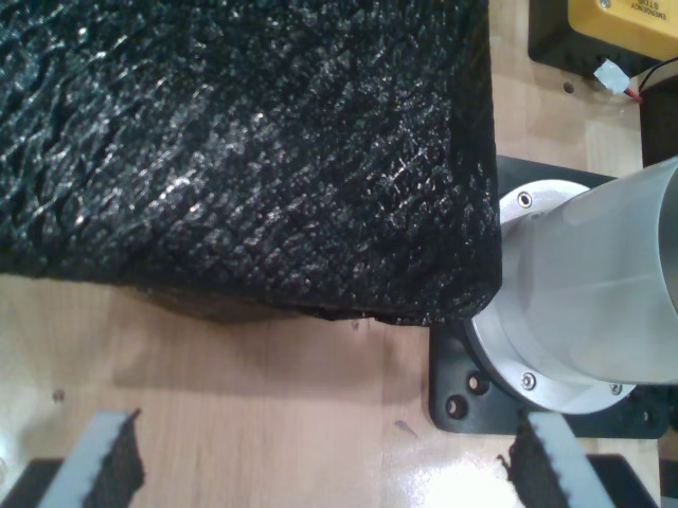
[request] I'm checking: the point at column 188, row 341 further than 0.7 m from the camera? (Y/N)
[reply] N
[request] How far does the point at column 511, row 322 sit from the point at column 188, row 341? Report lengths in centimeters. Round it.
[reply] 15 cm
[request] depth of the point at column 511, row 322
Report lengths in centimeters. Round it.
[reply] 32 cm
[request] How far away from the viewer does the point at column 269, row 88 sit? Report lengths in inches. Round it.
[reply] 8 in
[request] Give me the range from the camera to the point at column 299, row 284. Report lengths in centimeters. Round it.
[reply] 20 cm
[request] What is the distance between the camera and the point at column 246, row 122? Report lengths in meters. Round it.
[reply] 0.20 m
